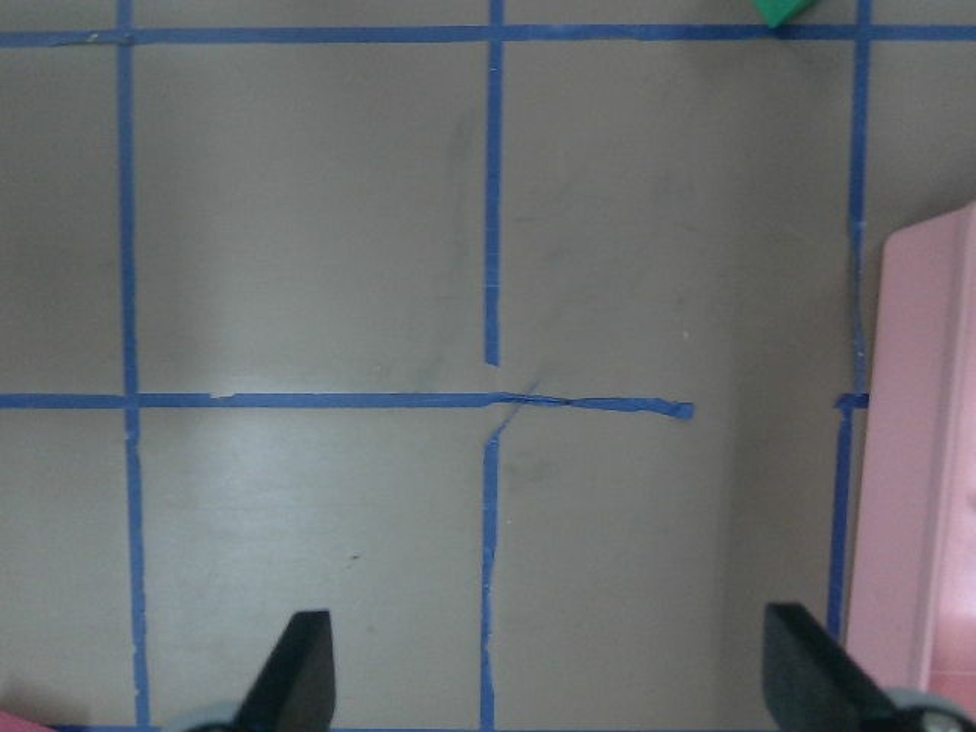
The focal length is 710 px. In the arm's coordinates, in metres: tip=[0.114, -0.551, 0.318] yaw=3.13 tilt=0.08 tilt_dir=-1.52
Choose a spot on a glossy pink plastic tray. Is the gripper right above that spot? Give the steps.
Glossy pink plastic tray: at (912, 590)
Spot straight below the gripper: (516, 443)
Offset right in the picture ≈ 0.223 m
Offset up in the picture ≈ -0.079 m
Picture right, in the arm's axes = (cos(yaw), sin(yaw)) = (cos(3.13), sin(3.13)) = (-1.000, 0.012)
Picture up, in the arm's axes = (-sin(yaw), cos(yaw)) = (-0.012, -1.000)
Move = offset right * picture right + offset up * picture up = 0.223 * (-1.000, 0.012) + (-0.079) * (-0.012, -1.000) = (-0.222, 0.082) m
New position = tip + move = (0.114, -0.551) + (-0.222, 0.082) = (-0.108, -0.469) m
Length of the move = sqrt((-0.222)^2 + 0.082^2) = 0.237 m
Lined up (within 0.02 m)? 0.237 >= 0.02, so no
